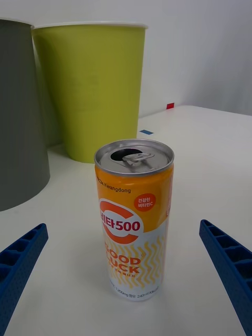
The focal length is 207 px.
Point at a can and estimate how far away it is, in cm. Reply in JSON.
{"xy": [133, 220], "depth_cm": 13.1}
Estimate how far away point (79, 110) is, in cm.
35.3
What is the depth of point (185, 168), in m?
0.382
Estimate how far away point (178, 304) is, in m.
0.176
